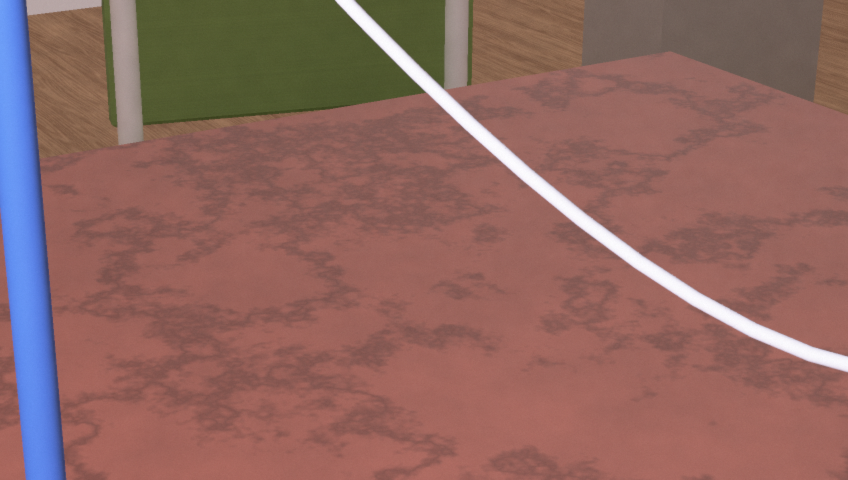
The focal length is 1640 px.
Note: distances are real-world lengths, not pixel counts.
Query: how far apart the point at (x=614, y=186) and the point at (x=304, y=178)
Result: 0.196 metres
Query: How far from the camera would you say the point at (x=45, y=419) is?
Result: 0.508 metres
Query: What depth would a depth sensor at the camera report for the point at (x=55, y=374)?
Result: 0.507 metres
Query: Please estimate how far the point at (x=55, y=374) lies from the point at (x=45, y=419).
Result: 0.014 metres
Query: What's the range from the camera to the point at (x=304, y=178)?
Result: 1.039 metres
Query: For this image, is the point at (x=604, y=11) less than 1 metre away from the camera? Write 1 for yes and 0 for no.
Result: 0
